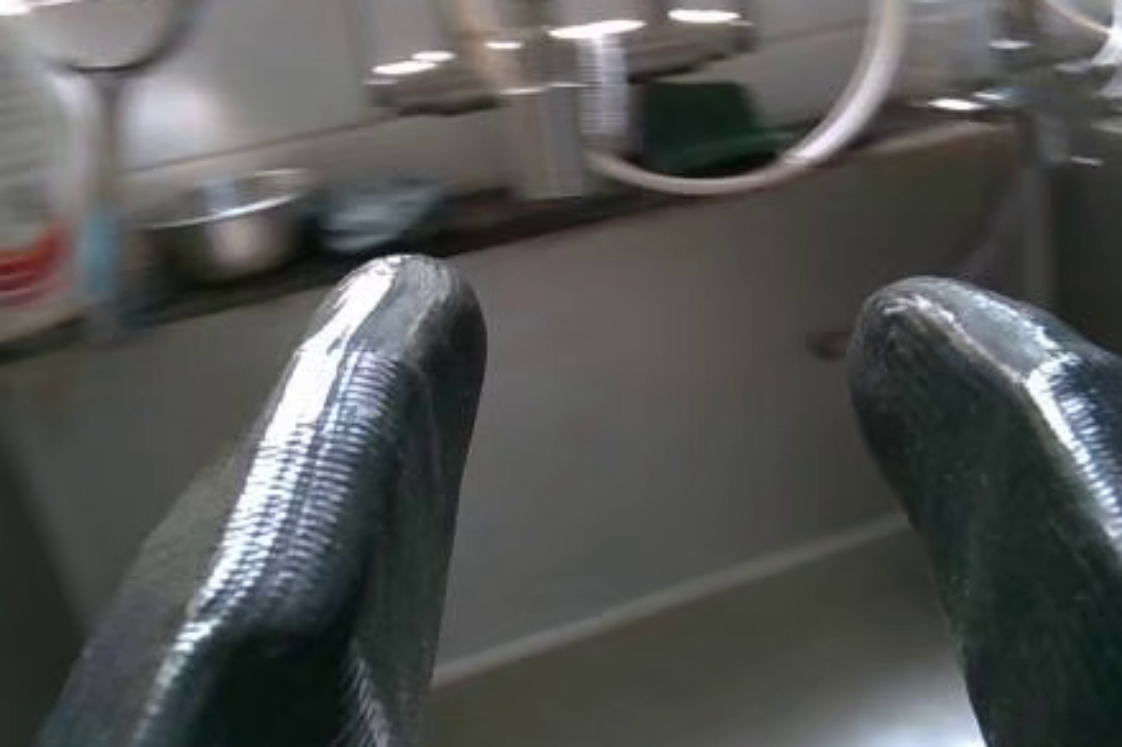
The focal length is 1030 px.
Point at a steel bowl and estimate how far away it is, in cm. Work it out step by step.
Position in the image: (225, 230)
Edge pixels: (155, 244), (307, 214)
Apparent span = sqrt((307 - 155)^2 + (244 - 214)^2) = 155 px
Real span: about 6.8 cm
Depth = focal length * real span / apparent span = 1030 * 6.8 / 155 = 45.2 cm
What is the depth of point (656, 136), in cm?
53.8
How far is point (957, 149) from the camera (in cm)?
55.3
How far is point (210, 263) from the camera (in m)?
0.459
